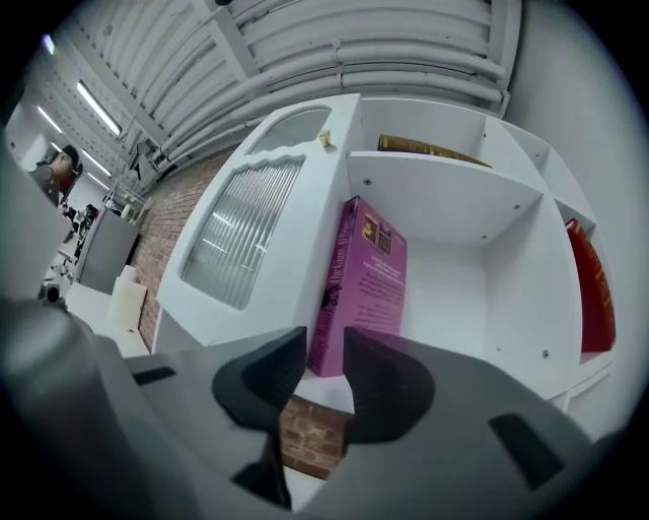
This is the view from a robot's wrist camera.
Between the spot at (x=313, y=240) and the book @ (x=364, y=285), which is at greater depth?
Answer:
The book @ (x=364, y=285) is the farther one.
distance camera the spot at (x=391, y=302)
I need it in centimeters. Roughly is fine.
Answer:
Somewhere near 23 centimeters.
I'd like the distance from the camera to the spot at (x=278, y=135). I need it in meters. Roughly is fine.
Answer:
Approximately 0.33 meters.
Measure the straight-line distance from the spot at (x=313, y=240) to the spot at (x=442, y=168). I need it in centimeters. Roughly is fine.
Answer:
23 centimeters or so.
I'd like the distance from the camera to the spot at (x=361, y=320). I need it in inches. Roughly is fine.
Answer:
The spot at (x=361, y=320) sits about 7 inches away.
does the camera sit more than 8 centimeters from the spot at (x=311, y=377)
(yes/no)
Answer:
Yes.
